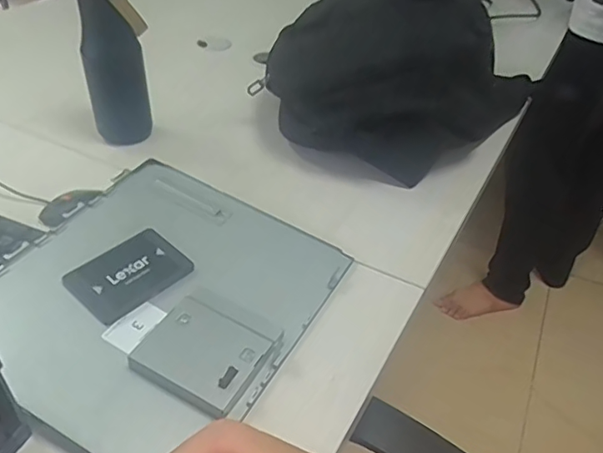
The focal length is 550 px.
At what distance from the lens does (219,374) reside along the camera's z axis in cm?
44.0

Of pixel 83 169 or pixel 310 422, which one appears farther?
pixel 83 169

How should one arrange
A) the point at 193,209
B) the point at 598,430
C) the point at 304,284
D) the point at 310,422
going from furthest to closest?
the point at 598,430 > the point at 193,209 > the point at 304,284 > the point at 310,422

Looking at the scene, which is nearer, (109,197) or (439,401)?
(109,197)

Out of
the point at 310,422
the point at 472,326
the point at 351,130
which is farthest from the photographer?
the point at 472,326

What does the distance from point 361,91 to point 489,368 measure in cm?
108.2

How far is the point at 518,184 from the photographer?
1.51 metres

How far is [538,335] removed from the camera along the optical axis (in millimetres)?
1531

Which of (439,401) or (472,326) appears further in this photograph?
(472,326)

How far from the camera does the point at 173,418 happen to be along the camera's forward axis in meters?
0.43

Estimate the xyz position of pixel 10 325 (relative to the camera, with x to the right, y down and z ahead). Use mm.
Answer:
(-245, 84, 470)

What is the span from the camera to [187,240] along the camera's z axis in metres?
0.56

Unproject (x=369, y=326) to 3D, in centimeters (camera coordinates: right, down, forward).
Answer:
(6.5, 9.6, 52.5)

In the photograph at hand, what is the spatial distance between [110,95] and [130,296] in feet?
1.03

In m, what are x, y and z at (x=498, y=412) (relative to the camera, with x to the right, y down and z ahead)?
(0.502, 0.474, 1.376)

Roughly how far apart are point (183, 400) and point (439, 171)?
0.43 metres

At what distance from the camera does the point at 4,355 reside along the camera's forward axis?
1.486 feet

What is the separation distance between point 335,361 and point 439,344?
3.540ft

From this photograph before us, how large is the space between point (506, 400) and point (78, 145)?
3.945 feet

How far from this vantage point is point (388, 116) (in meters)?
0.63

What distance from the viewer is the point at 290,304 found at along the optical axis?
0.51m

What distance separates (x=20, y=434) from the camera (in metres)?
0.41

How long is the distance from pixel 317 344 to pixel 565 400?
44.54 inches
